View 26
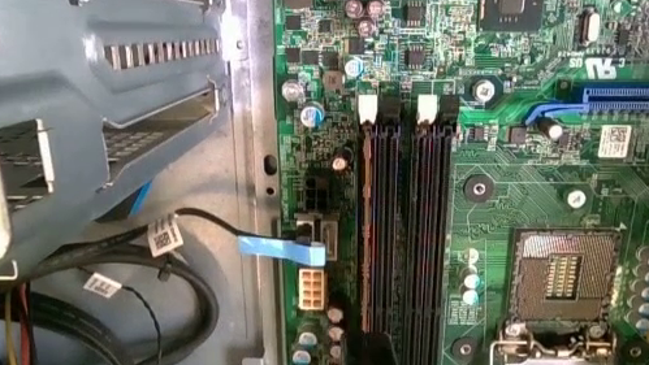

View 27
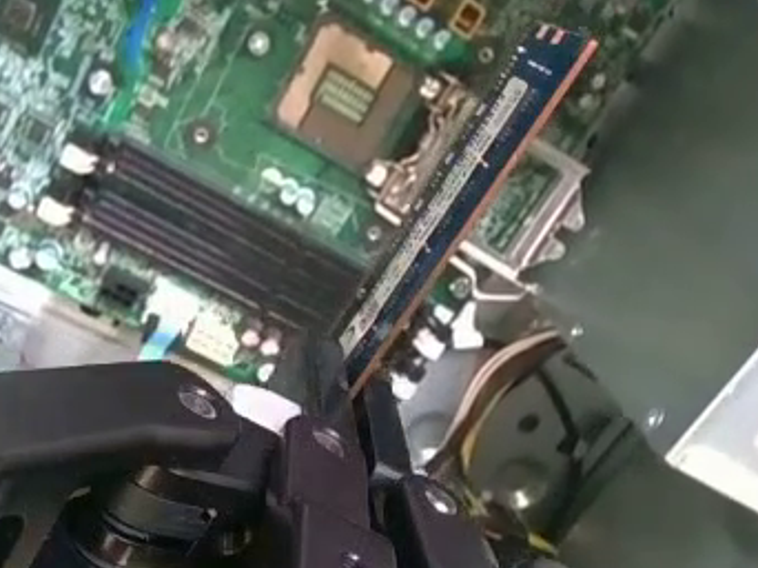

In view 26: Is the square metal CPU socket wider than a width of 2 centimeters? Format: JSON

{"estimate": true}

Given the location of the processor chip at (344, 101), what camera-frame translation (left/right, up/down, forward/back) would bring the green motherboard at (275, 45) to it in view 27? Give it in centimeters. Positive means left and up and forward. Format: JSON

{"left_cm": -2.5, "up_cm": -1.6, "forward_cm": 1.1}

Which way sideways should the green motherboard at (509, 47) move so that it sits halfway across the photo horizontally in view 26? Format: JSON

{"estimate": "left"}

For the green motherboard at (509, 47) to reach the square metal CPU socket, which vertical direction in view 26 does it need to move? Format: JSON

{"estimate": "down"}

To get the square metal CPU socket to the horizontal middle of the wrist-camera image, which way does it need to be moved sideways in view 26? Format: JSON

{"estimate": "left"}

